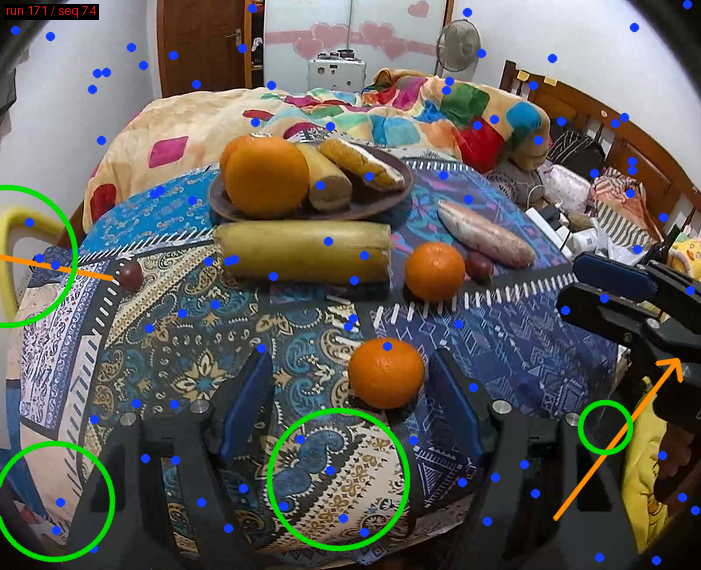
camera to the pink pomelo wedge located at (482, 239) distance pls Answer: 0.192 m
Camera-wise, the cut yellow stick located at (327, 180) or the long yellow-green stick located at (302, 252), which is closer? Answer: the long yellow-green stick
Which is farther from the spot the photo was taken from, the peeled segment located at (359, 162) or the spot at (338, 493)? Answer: the peeled segment located at (359, 162)
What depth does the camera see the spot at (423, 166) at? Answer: 0.302 m
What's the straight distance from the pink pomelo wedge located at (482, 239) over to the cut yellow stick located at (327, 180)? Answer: 0.128 m
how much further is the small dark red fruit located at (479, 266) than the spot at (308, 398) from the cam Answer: 0.059 m
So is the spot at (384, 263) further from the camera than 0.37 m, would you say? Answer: no
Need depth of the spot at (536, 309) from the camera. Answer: 0.162 m
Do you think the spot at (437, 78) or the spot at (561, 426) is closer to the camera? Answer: the spot at (561, 426)
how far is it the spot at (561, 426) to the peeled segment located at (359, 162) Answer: 0.212 m
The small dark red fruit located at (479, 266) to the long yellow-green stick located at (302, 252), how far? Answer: 0.121 m
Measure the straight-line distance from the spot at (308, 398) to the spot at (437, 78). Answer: 0.940 m
